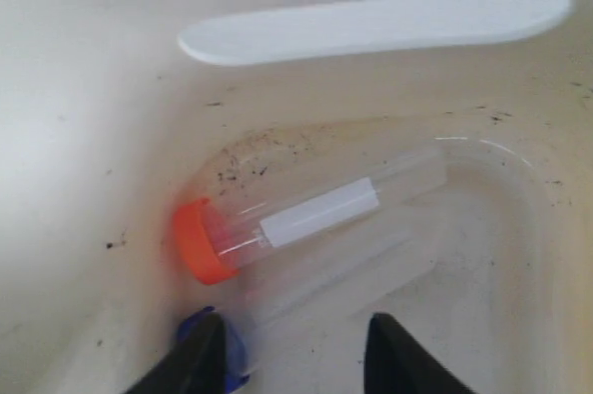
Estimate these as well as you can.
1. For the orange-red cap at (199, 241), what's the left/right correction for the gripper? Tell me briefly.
Around 3.6 centimetres left.
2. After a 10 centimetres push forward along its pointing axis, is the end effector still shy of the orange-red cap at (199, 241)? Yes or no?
No.
